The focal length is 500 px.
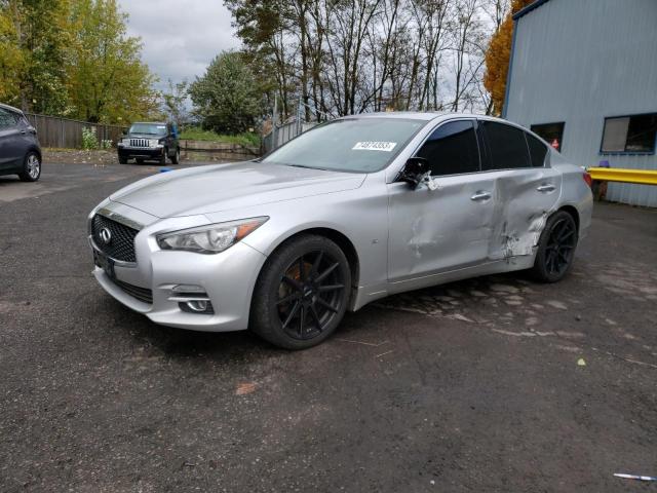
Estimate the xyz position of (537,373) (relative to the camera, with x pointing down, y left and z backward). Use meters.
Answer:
(0.75, -1.23, -2.94)

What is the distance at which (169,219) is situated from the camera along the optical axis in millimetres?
2744

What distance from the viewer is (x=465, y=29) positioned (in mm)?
29344

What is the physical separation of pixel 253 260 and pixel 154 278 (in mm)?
537

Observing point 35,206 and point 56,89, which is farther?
point 56,89

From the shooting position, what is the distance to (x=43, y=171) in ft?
46.7

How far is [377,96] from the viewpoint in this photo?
29.7 m

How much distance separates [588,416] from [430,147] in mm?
2036

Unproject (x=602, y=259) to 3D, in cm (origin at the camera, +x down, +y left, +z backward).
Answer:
(15, -328, -600)

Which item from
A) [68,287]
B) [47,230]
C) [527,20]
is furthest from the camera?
[527,20]

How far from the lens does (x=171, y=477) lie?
1944 mm

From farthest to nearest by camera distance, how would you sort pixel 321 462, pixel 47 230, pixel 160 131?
pixel 160 131 > pixel 47 230 > pixel 321 462

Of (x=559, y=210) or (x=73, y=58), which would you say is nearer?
(x=559, y=210)

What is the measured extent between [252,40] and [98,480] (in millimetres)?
29156

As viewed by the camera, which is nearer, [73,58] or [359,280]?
[359,280]

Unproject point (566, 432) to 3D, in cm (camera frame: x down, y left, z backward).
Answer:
(88, -112, -235)

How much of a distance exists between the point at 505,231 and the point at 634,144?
10.1 metres

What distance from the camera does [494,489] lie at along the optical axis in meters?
1.95

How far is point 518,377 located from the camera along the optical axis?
287 cm

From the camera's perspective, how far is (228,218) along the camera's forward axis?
271 centimetres

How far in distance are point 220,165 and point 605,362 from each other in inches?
126

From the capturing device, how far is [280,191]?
9.76ft

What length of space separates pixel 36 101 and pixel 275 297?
111 feet
